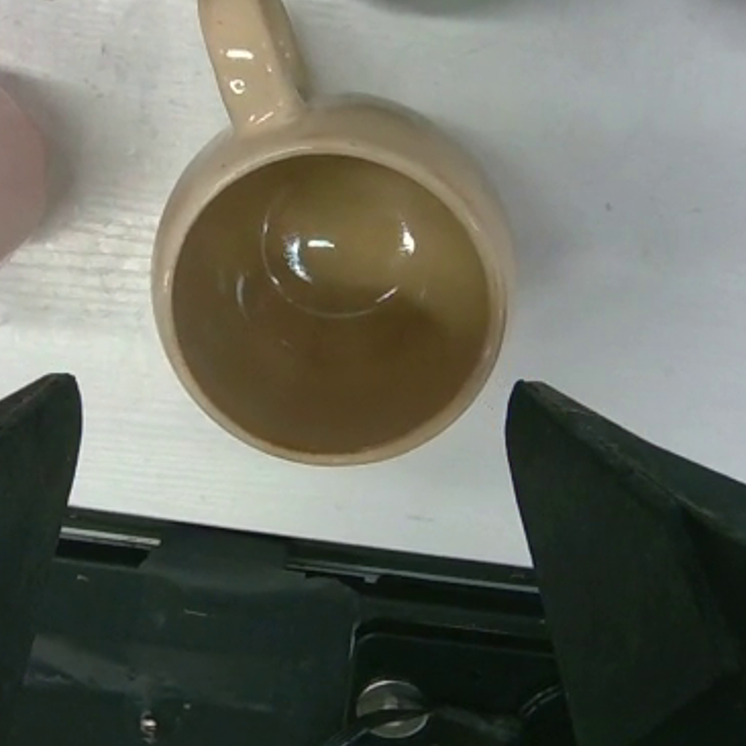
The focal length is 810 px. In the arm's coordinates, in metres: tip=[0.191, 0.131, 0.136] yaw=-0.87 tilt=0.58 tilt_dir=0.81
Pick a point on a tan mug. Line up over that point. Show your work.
Tan mug: pixel (333, 253)
Spot straight below the gripper: (324, 237)
Error right in the image ≈ 0.003 m
Error up in the image ≈ -0.005 m
Image right, in the arm's axes = (cos(yaw), sin(yaw)) = (cos(-0.87), sin(-0.87)) = (0.645, -0.764)
Image up, in the arm's axes = (-sin(yaw), cos(yaw)) = (0.764, 0.645)
Move = error right × image right + error up × image up = 0.003 × (0.645, -0.764) + (-0.005) × (0.764, 0.645) = (-0.002, -0.006) m
New position = tip + move = (0.191, 0.131) + (-0.002, -0.006) = (0.189, 0.125) m
Length of the move = √((-0.002)² + (-0.006)²) = 0.006 m
Lined up to begin with (within 0.02 m)? 0.006 < 0.02, so yes
